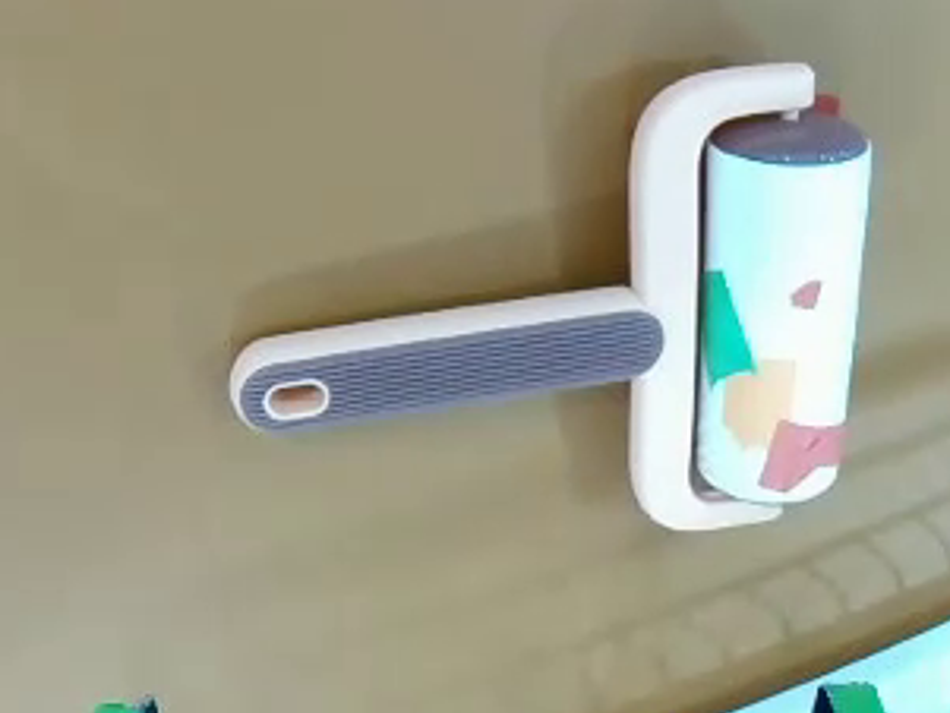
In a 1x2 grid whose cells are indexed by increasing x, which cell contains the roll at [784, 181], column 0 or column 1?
Column 1.
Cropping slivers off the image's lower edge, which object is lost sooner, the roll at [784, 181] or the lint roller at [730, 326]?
The lint roller.
